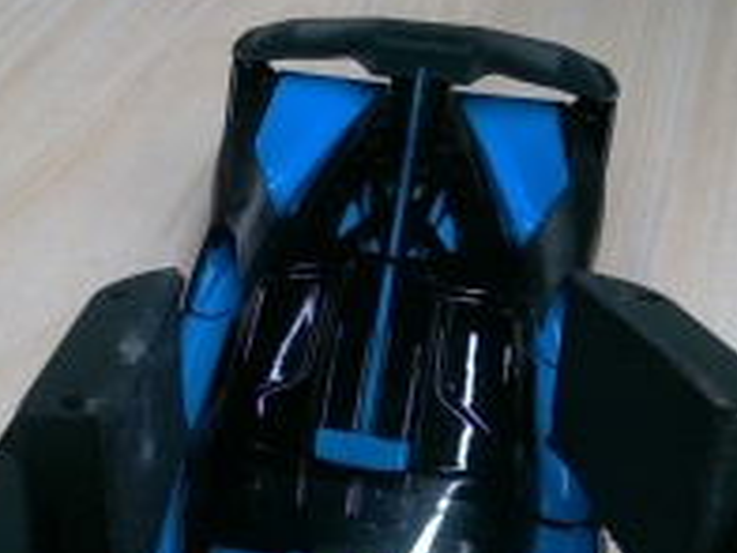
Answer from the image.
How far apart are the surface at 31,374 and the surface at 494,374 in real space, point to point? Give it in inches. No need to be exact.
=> 3 inches
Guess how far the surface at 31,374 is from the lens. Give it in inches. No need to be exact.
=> 6 inches
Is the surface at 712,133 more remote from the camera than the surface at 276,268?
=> yep
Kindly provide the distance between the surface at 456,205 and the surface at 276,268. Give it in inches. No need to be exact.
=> 1 inch
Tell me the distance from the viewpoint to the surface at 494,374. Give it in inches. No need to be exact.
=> 4 inches
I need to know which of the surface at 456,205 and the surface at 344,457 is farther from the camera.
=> the surface at 456,205
